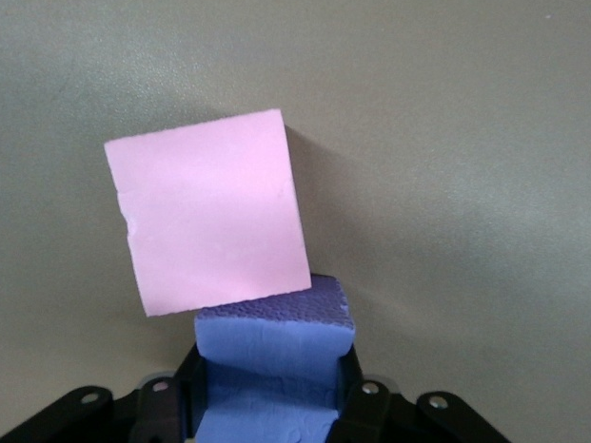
Who is nearer to the camera, the spot at (451,325) or the pink block at (209,223)?
the pink block at (209,223)
For the purple block at (275,328) and the spot at (133,286), which is farther from the camera?
the spot at (133,286)
Answer this for the image: the spot at (169,123) closer to the camera than the spot at (409,407)?
no
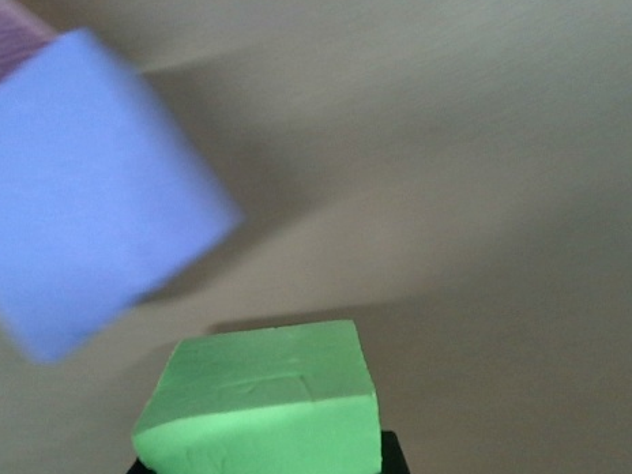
Who is nearer to the camera, the spot at (420,160) or the green block at (258,456)?
the green block at (258,456)
For the purple block at (48,230) and the spot at (130,345), which is farther from the camera?
the spot at (130,345)
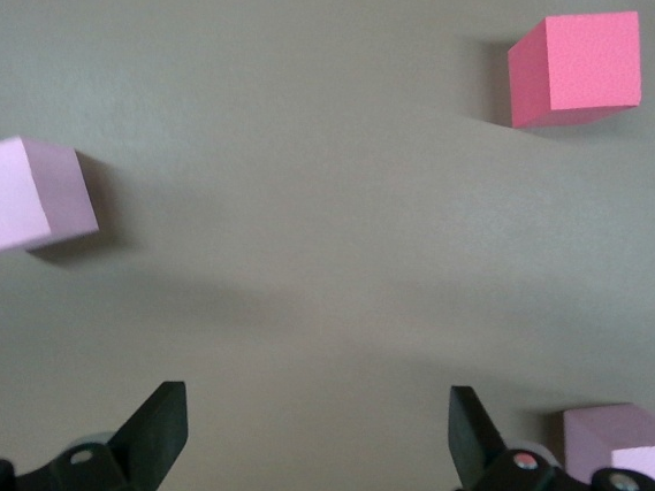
Who is nearer to the camera, the loose red cube at (576,67) or the spot at (86,50)?
the loose red cube at (576,67)
For the pink cube at (631,442) and the spot at (35,290), which is farther from the camera?
the spot at (35,290)
